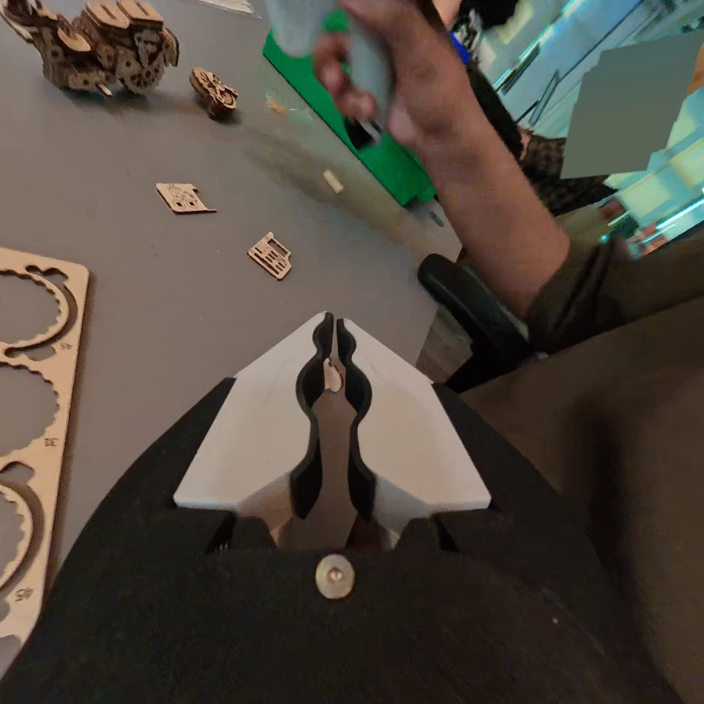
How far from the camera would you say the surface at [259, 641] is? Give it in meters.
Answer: approximately 0.044 m
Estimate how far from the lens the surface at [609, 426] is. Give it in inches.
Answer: approximately 8.2 in
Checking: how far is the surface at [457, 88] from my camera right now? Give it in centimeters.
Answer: approximately 22.1 cm
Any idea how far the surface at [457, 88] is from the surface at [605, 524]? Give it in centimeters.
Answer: approximately 27.2 cm
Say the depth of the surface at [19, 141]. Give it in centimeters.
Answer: approximately 15.9 cm
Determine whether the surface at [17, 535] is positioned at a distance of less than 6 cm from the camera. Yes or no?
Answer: no
